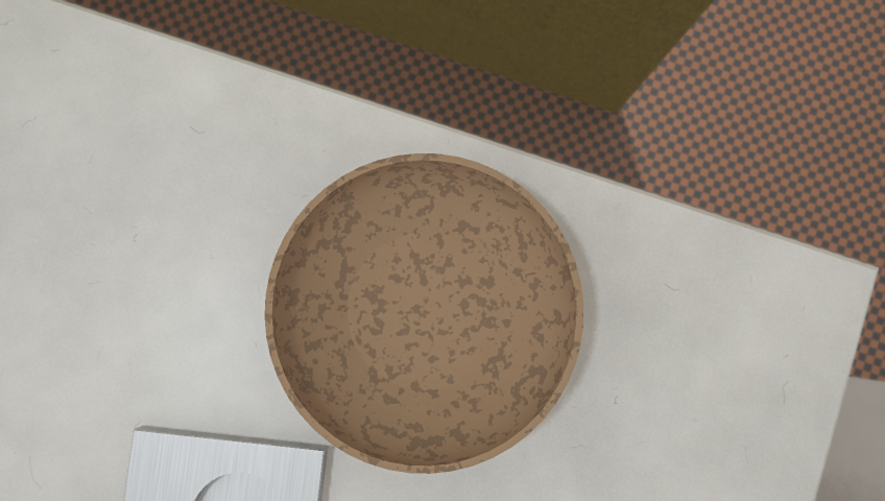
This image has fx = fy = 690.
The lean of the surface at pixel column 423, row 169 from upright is 20°.
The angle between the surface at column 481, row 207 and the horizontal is 42°.
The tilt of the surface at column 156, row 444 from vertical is 90°.
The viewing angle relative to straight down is 5°.
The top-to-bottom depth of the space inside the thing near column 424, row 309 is 2.6 centimeters.
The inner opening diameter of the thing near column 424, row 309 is 10.4 centimeters.
